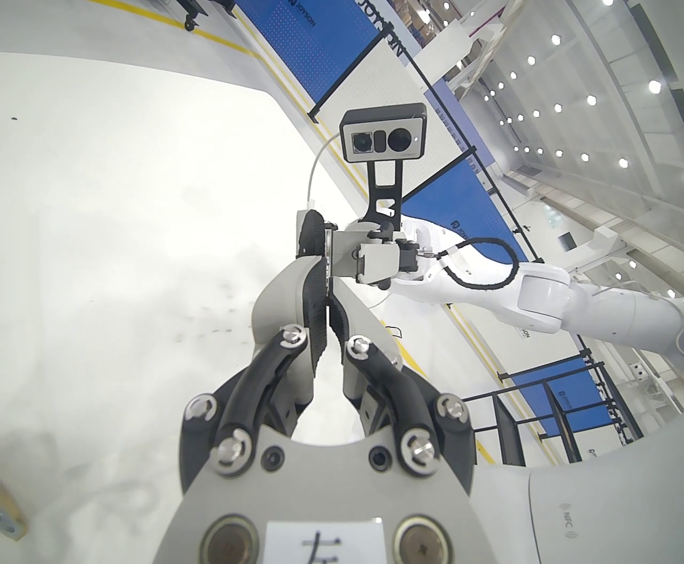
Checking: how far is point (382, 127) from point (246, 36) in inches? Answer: About 147.1 inches, straight-line.
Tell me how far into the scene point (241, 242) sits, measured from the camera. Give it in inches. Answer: The camera is 13.7 inches from point (241, 242).
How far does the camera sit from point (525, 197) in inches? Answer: 185.0 inches.
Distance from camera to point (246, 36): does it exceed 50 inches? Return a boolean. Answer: true
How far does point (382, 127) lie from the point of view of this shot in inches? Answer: I'd say 7.7 inches.
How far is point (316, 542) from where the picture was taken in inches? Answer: It's 1.8 inches away.
